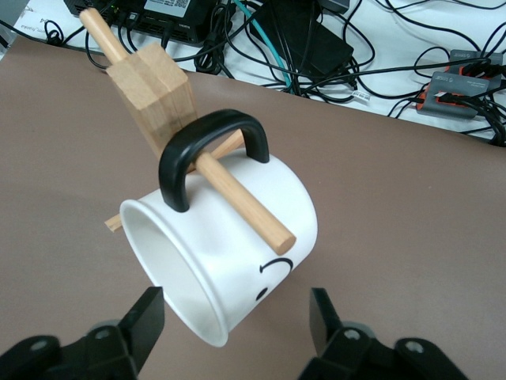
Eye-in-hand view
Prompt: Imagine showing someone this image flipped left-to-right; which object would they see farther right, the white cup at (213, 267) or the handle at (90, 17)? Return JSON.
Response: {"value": "the handle"}

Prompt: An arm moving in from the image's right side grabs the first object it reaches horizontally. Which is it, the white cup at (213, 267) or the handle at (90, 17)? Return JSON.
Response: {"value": "the white cup"}

